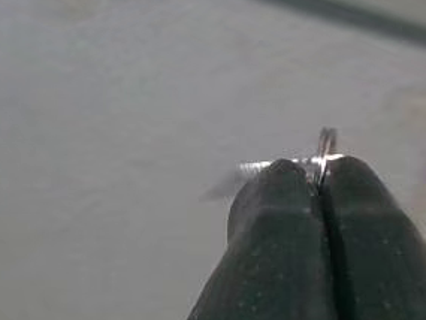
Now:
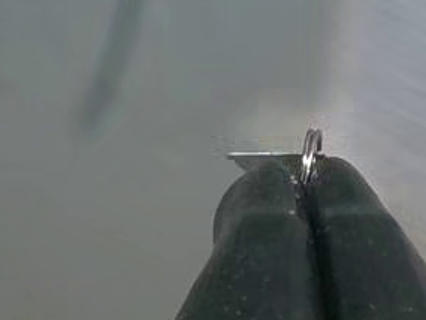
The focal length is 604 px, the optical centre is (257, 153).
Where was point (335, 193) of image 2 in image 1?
on the gripper
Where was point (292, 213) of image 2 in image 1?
on the gripper
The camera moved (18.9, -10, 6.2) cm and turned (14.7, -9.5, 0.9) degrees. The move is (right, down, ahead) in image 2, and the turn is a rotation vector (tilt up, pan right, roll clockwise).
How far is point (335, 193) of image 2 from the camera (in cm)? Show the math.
Match in image 1: it moves with the camera, so can't triangulate
Estimated depth ~ 7.9 cm
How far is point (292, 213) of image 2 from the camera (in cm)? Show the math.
Match in image 1: it moves with the camera, so can't triangulate
Estimated depth ~ 7.4 cm
